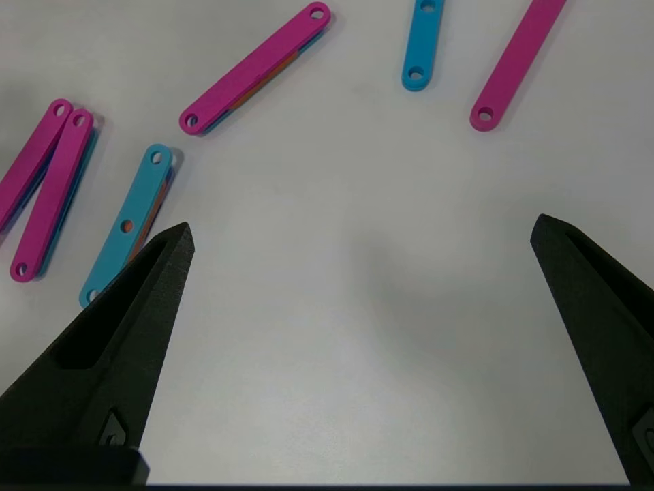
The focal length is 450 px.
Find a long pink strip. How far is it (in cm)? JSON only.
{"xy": [36, 237], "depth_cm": 30.3}
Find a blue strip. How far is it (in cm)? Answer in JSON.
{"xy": [417, 69], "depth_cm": 28.4}
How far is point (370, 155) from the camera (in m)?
0.283
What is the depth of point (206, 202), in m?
0.297
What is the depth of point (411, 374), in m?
0.250
